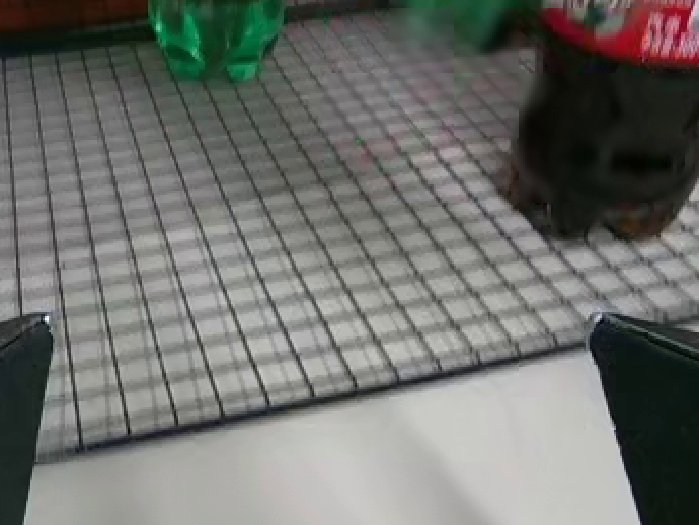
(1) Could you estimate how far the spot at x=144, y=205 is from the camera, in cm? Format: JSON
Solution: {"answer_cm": 29.4}
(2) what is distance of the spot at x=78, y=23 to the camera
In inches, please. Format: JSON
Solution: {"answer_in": 15.8}
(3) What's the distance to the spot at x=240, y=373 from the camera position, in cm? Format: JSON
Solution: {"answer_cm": 23.0}
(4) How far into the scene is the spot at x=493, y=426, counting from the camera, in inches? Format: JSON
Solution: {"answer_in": 8.8}
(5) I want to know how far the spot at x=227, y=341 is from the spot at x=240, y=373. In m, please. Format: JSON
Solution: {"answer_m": 0.014}
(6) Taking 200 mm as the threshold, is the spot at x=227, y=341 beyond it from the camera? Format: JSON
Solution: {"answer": true}
